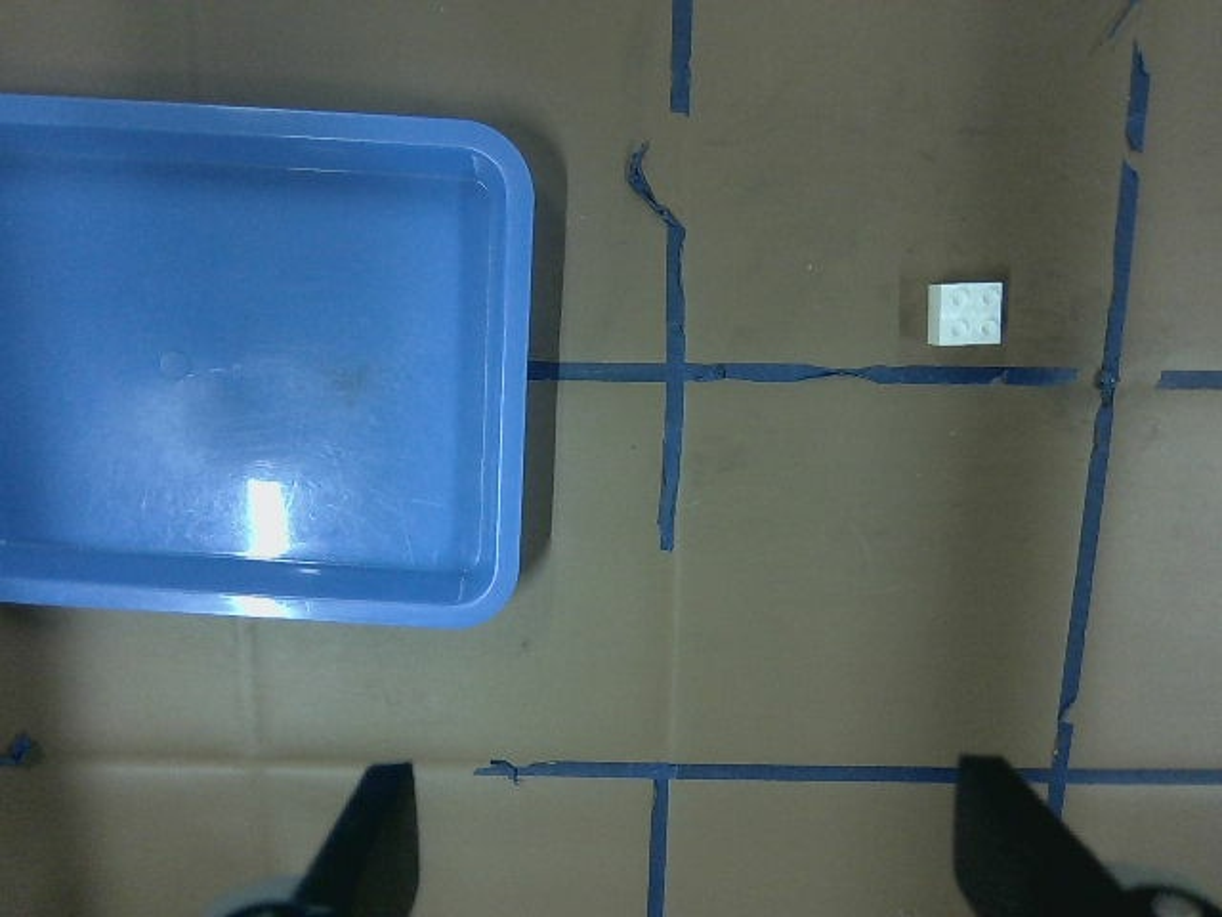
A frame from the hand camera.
Q1. Looking at the picture, what's the actual width of the block seen at (x=965, y=310)? Round it.
A1. Somewhere near 4 centimetres.

Q2. What's the distance to the block seen at (x=965, y=310) from the camera position? Round it.
A2. The camera is 46 centimetres from the block seen at (x=965, y=310).

